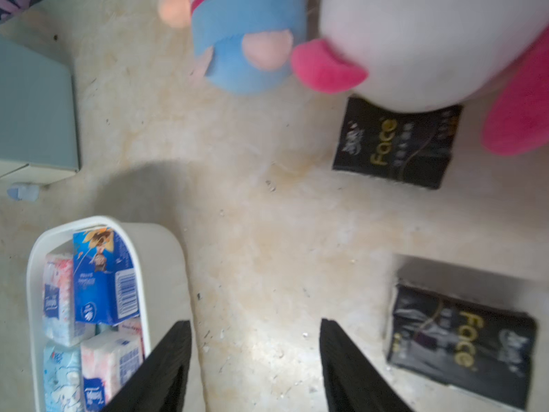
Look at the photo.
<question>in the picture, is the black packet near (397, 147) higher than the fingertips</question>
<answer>Yes.</answer>
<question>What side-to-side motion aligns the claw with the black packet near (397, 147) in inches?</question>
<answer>Around 3.6 inches to the right.</answer>
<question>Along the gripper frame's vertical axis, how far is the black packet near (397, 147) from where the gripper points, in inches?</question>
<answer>It's 2.1 inches up in the gripper's frame.</answer>
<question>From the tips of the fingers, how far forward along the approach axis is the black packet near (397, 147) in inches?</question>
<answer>Looks like 3.0 inches.</answer>
